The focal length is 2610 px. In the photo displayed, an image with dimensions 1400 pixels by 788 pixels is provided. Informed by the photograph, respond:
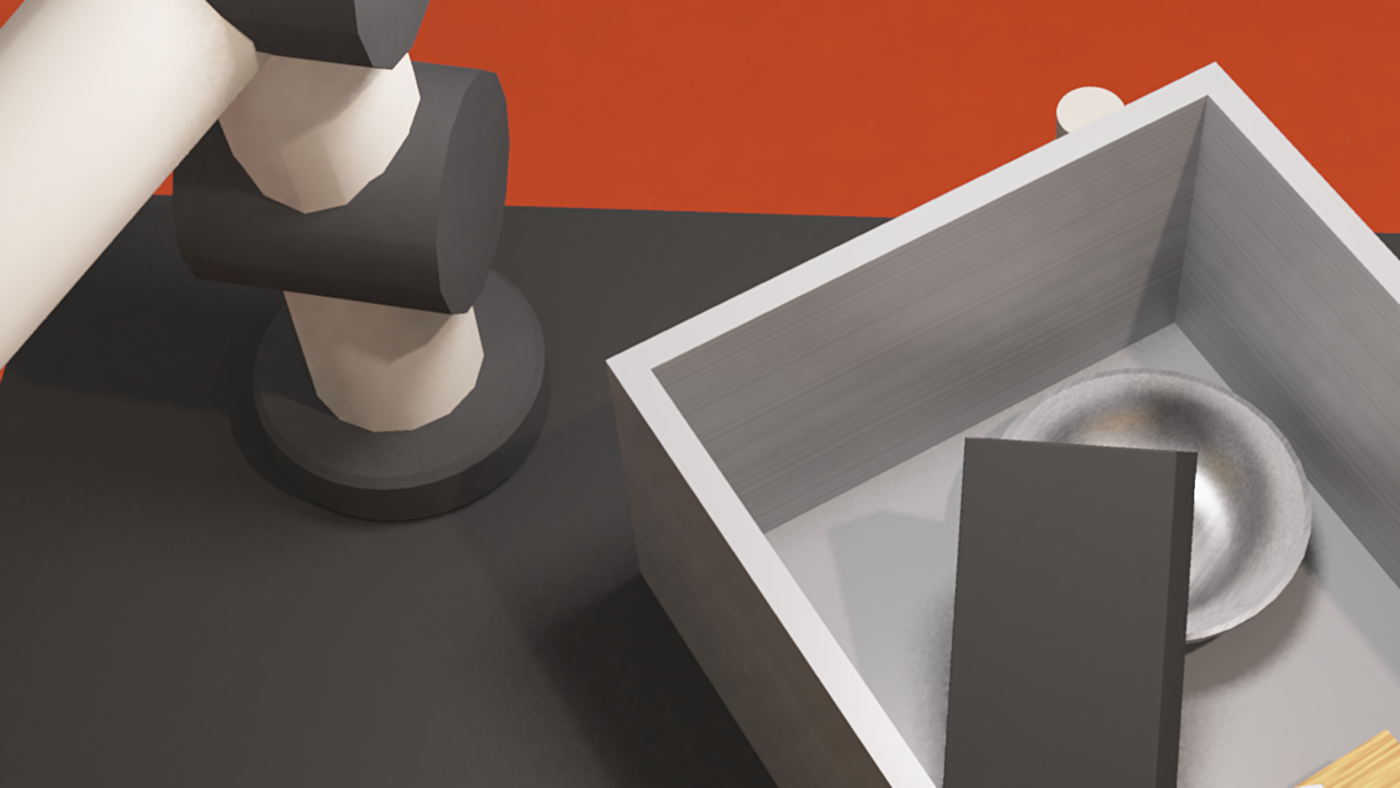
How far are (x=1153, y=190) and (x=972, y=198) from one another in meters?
0.105

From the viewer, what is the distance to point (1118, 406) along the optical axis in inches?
47.39

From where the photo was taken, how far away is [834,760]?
1.010 m

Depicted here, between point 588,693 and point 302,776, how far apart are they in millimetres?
131

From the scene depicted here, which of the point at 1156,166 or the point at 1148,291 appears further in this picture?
the point at 1148,291

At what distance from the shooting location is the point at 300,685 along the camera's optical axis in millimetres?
1177

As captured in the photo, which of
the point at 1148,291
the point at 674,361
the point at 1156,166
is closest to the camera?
the point at 674,361

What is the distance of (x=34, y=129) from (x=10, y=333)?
81 millimetres

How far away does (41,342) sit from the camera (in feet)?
4.255

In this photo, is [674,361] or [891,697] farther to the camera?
[891,697]

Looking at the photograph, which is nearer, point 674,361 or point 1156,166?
point 674,361

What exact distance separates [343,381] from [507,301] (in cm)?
10.3

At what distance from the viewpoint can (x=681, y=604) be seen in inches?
45.11

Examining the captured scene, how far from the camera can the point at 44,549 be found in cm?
122.8

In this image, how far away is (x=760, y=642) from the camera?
1035 millimetres

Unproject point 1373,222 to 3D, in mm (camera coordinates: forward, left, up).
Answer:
(2086, -539, 137)

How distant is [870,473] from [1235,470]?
0.547 ft

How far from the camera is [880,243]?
1.084 m

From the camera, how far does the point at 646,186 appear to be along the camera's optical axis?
215.6cm

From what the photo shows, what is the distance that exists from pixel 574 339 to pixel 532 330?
43 mm

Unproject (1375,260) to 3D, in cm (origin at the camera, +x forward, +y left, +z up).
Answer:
(106.3, -27.6, 5.4)

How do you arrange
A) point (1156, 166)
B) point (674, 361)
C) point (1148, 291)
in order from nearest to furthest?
1. point (674, 361)
2. point (1156, 166)
3. point (1148, 291)

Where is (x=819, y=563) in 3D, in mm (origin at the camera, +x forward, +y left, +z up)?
(1193, -55, -78)
